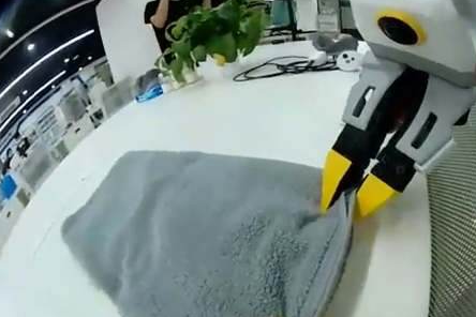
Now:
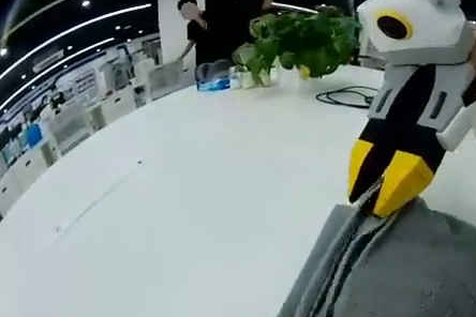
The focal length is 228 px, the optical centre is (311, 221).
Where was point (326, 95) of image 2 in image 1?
[243, 75]
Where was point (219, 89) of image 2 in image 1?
[154, 96]
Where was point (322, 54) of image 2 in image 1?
[229, 38]
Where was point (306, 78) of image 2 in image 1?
[223, 65]
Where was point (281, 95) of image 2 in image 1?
[203, 87]
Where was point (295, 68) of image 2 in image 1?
[209, 58]
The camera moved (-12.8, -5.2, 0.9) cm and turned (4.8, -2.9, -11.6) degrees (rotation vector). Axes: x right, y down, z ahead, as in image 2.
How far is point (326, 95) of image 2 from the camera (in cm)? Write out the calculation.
In image 1: (243, 75)
Lens distortion: too large to triangulate
Depth ≈ 59.6 cm
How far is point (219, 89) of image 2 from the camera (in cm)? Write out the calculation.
In image 1: (154, 96)
Lens distortion: too large to triangulate
Depth ≈ 69.8 cm
